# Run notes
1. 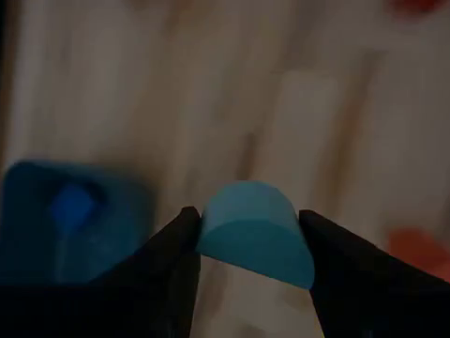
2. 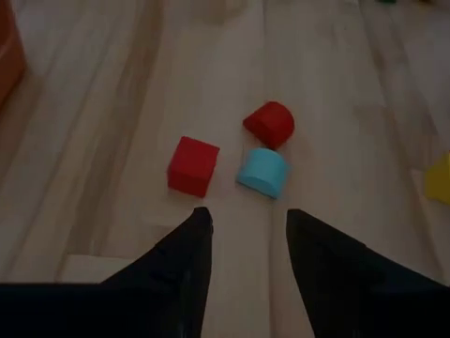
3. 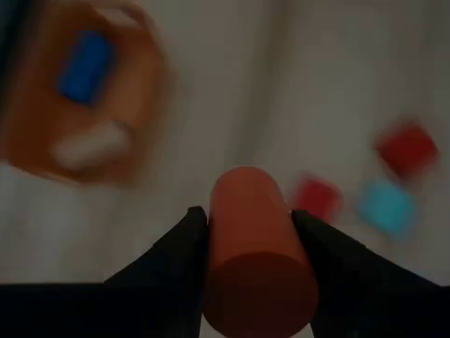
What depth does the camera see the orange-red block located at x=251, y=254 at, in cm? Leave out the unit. 6.8
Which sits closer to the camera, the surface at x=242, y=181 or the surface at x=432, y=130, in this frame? surface at x=242, y=181
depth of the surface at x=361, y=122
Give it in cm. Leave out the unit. 25.9
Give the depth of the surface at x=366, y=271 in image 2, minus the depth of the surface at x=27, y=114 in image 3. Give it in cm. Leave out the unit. -19.5
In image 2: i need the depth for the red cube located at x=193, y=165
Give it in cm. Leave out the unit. 21.4
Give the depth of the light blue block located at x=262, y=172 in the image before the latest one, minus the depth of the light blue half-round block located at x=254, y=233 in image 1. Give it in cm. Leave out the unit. 15.2
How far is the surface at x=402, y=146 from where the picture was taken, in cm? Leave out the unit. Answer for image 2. 29.7
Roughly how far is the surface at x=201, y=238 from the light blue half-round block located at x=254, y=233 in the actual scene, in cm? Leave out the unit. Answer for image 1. 1.5
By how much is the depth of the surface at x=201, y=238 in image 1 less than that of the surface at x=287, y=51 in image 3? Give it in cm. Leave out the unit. 19.5
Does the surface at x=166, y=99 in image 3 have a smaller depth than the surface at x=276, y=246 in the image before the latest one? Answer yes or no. No
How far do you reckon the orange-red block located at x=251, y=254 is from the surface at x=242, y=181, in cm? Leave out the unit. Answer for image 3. 4.4
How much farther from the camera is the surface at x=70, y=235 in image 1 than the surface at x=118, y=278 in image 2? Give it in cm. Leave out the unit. 21.7
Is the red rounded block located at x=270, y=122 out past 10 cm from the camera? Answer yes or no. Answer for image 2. Yes
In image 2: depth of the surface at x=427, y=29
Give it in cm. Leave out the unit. 41.9
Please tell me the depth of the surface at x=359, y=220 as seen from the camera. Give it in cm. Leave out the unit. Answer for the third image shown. 24.5
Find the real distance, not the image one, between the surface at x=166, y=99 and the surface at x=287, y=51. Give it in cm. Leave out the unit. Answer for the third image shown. 12.2
